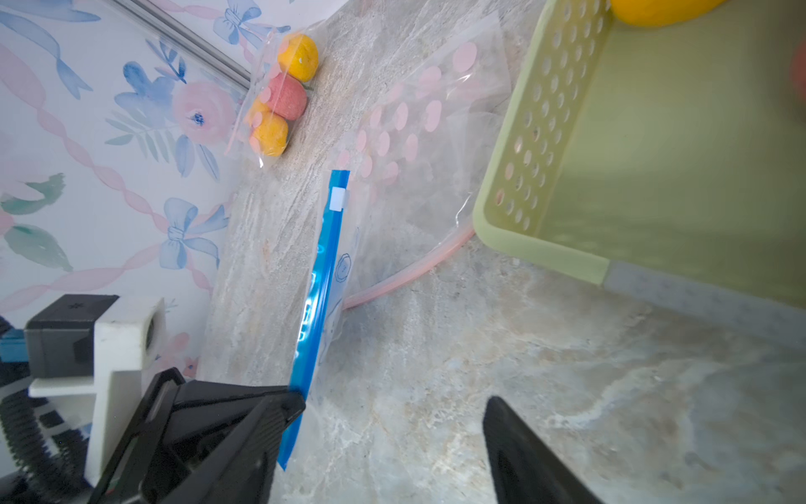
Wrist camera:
[request] Is the stiff blue zipper strip seen at column 315, row 313 less than 30 centimetres away from the gripper tips or not? True or false?
[reply] True.
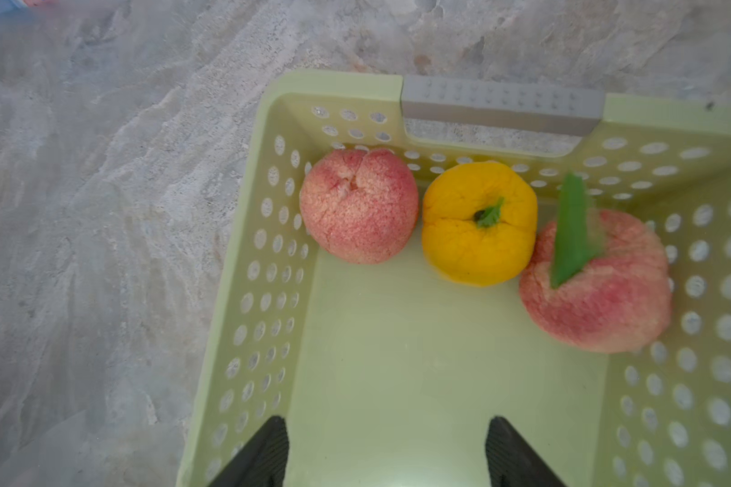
[request] Is the peach seen at column 358, row 193 less than 20 centimetres away from the gripper tips or not? True or false?
[reply] True.
